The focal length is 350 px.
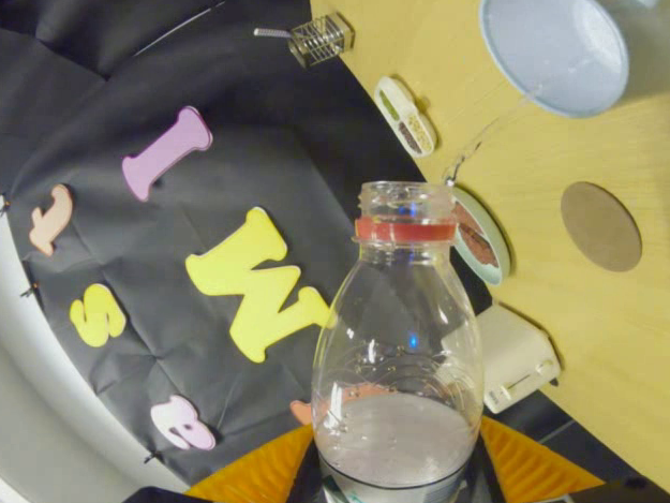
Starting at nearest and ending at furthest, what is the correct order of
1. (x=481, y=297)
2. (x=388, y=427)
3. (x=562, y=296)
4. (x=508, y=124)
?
1. (x=388, y=427)
2. (x=508, y=124)
3. (x=562, y=296)
4. (x=481, y=297)

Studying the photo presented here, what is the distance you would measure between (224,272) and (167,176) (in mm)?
340

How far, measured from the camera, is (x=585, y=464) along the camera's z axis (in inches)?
22.41

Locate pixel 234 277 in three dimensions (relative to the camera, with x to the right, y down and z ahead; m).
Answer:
(-0.253, 0.070, 0.834)

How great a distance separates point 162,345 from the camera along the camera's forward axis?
0.862 meters

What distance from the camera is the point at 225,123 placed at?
32.08 inches

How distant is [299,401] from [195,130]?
86.2 centimetres

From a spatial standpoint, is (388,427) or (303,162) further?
(303,162)

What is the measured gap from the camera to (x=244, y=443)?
0.845 m

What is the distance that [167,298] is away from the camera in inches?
33.59

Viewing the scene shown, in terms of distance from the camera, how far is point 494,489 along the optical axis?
2.66 inches

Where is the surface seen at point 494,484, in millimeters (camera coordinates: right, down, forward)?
(44, 78, 70)

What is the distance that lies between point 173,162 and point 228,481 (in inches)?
36.00

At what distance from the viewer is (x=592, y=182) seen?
0.757 feet

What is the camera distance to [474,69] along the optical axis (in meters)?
0.281

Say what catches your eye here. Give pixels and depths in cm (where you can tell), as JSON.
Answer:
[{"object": "water stream", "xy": [492, 129]}, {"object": "white box", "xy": [517, 356], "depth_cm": 51.1}, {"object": "pale blue cup", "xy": [567, 45]}, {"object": "small wire basket", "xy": [317, 40]}, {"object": "round brown coaster", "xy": [599, 226], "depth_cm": 25.0}, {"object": "clear plastic bottle", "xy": [397, 356]}]

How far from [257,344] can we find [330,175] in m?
0.512

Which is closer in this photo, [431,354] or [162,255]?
[431,354]
